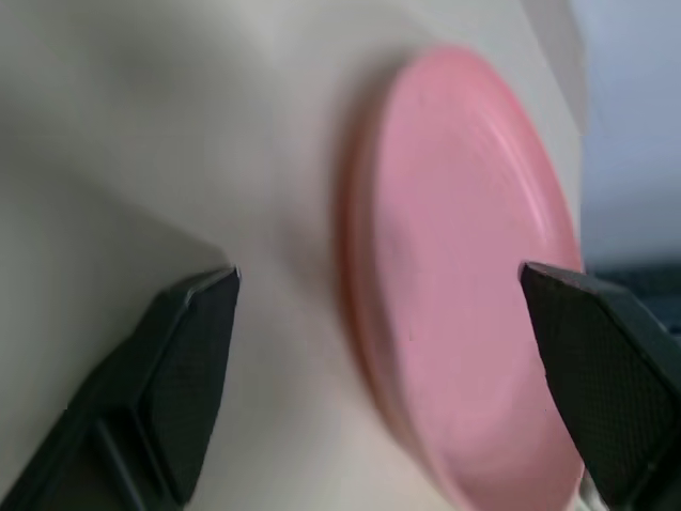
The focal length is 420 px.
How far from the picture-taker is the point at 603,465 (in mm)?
72

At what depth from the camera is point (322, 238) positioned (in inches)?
4.99

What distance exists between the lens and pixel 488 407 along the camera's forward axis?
0.572 ft

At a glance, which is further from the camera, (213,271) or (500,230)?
(500,230)

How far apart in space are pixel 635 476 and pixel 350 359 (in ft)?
0.25

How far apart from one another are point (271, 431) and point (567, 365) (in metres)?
0.07

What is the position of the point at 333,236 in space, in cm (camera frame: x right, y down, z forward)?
(-0.2, -0.6, 13.0)

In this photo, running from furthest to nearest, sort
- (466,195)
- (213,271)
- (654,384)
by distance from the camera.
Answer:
(466,195) > (213,271) > (654,384)

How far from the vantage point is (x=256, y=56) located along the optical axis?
0.12 m

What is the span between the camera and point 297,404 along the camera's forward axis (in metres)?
0.11

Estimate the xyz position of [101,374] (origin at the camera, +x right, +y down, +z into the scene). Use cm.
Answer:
(-3.4, 1.7, 6.0)

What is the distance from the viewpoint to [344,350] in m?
0.13

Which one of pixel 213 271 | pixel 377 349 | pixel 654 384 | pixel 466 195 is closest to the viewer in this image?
pixel 654 384

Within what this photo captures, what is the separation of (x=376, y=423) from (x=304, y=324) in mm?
41

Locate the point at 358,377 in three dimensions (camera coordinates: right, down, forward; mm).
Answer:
(5, 37, 128)

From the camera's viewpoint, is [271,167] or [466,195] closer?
[271,167]

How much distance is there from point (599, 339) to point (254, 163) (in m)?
0.09

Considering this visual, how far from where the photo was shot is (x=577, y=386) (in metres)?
0.08

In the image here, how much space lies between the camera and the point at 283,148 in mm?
122

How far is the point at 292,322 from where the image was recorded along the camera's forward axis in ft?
0.37

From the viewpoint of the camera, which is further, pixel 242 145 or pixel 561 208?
pixel 561 208
